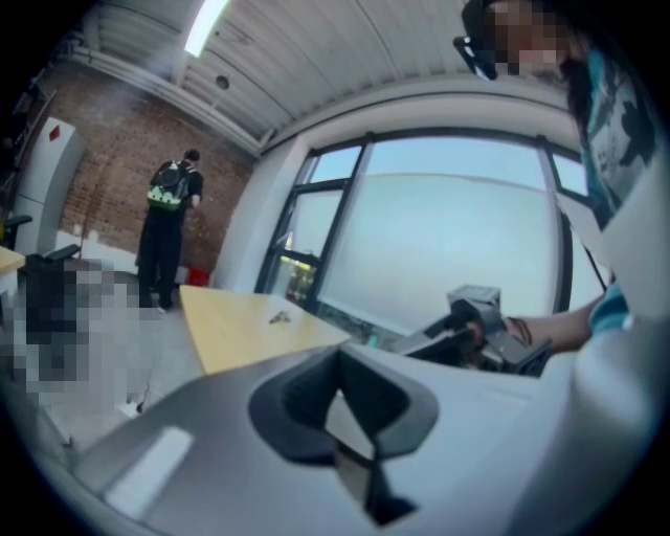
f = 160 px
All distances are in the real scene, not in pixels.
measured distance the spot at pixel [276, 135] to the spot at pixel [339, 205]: 1.99 m
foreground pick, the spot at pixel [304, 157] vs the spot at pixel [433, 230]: The spot at pixel [433, 230]
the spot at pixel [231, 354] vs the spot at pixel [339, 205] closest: The spot at pixel [231, 354]
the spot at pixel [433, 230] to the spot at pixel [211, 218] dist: 3.10 m
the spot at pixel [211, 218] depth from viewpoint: 2.20 m
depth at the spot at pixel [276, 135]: 2.06 m
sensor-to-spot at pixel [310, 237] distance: 1.79 m
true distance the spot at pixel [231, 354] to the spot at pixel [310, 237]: 1.57 m
